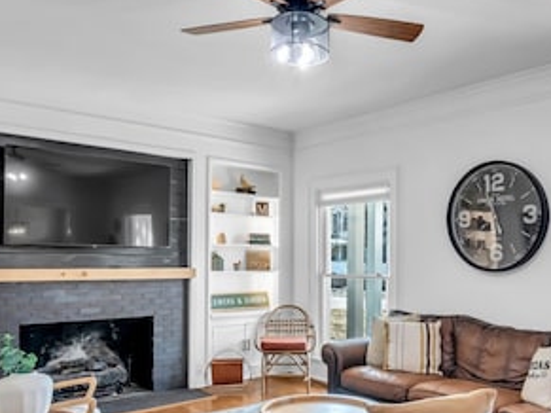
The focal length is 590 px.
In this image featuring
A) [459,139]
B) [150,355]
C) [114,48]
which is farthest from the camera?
[150,355]

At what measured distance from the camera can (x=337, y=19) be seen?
2.86m

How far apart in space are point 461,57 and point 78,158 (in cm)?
335

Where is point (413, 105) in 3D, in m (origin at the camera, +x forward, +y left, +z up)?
(5.19, -1.24, 0.89)

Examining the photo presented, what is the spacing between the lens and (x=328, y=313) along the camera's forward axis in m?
6.19

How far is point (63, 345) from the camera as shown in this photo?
543 centimetres

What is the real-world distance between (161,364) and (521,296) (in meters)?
3.43

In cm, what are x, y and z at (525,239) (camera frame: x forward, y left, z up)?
(422, -188, -25)

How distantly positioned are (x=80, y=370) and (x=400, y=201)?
331cm

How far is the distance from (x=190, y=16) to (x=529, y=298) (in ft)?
9.93

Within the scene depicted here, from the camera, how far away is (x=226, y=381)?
230 inches

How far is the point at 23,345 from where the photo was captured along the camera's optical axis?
5.20m

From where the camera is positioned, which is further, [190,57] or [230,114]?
[230,114]

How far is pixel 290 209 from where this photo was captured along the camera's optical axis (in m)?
6.65

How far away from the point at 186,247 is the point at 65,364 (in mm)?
1557

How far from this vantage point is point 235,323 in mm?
6224

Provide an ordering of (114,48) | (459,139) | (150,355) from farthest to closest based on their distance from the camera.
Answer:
(150,355)
(459,139)
(114,48)

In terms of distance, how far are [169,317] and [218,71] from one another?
2.57m

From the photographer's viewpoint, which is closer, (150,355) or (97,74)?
(97,74)

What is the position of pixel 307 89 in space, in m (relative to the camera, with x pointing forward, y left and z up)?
(4.97, -0.29, 0.95)

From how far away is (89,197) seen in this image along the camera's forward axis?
215 inches

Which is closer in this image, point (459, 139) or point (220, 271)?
point (459, 139)

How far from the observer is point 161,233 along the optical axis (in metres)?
5.85
